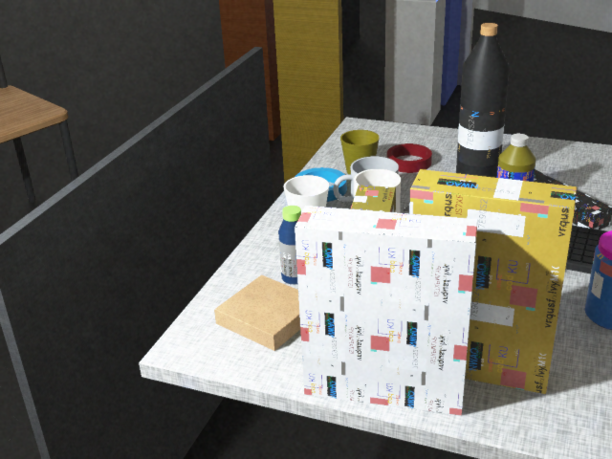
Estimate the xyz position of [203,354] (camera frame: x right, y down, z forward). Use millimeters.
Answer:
(-151, 184, 1141)

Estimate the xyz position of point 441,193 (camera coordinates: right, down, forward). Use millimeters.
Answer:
(164, -44, 941)

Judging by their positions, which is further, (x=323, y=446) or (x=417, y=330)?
(x=323, y=446)

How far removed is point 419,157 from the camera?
1684 millimetres

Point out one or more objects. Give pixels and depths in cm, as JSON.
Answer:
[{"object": "box", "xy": [508, 269], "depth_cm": 96.2}]

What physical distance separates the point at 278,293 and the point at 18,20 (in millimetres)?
4731

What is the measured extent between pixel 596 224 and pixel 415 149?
44.3 cm

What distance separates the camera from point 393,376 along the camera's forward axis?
1.004 metres

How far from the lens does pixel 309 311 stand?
982 mm

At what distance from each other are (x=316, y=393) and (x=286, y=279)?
27.8 cm

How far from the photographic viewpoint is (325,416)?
1.047 metres

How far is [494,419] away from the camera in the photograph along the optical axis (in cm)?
100.4

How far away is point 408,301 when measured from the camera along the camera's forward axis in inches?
36.96

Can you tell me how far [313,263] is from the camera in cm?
94.3

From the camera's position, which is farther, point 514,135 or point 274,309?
point 514,135

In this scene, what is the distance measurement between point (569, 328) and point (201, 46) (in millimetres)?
3790

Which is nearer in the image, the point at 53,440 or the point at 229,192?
the point at 53,440

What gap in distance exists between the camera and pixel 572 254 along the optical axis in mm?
1298
